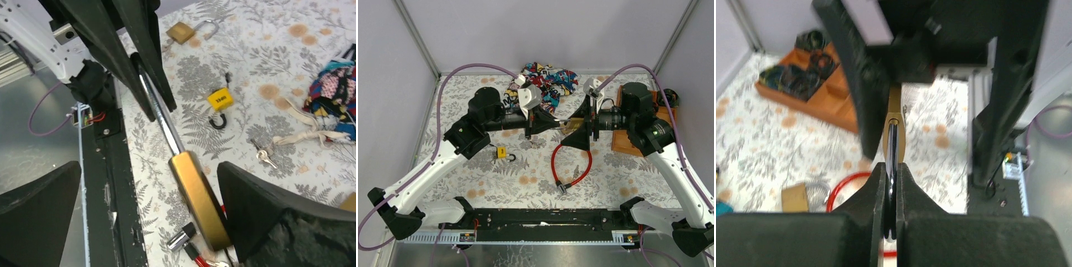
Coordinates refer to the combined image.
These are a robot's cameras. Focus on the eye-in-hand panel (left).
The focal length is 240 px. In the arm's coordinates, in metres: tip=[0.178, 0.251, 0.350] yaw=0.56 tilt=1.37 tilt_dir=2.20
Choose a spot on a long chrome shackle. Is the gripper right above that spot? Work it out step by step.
Long chrome shackle: pixel (160, 119)
Going straight down, the gripper lands at: (210, 229)
Offset right in the picture ≈ 0.017 m, after correcting for the viewing angle (in raw pixels, the point is left of the landing spot)
Offset up in the picture ≈ 0.010 m
Picture right, in the arm's axes = (cos(yaw), sin(yaw)) = (cos(0.56), sin(0.56)) = (0.847, 0.531)
Picture up, in the arm's axes = (-sin(yaw), cos(yaw)) = (-0.531, 0.847)
Move = offset right * picture right + offset up * picture up = 0.017 * (0.847, 0.531) + 0.010 * (-0.531, 0.847) = (0.009, 0.017) m
Goal = tip + move = (0.178, 0.251) + (0.009, 0.017) = (0.187, 0.268) m
Length of the move = sqrt(0.009^2 + 0.017^2) = 0.019 m
Lined up (within 0.02 m)? 0.019 < 0.02, so yes
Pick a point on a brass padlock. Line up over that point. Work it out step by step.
Brass padlock: pixel (199, 203)
Going straight down, the gripper lands at: (210, 229)
Offset right in the picture ≈ 0.032 m, after correcting for the viewing angle (in raw pixels, the point is left of the landing spot)
Offset up in the picture ≈ -0.030 m, after correcting for the viewing angle (in raw pixels, the point is above the landing spot)
Picture right, in the arm's axes = (cos(yaw), sin(yaw)) = (cos(0.56), sin(0.56)) = (0.847, 0.531)
Picture up, in the arm's axes = (-sin(yaw), cos(yaw)) = (-0.531, 0.847)
Move = offset right * picture right + offset up * picture up = 0.032 * (0.847, 0.531) + (-0.030) * (-0.531, 0.847) = (0.043, -0.008) m
Goal = tip + move = (0.178, 0.251) + (0.043, -0.008) = (0.221, 0.243) m
Length of the move = sqrt(0.043^2 + (-0.008)^2) = 0.044 m
Lined up before moving (within 0.02 m)? 0.044 >= 0.02, so no
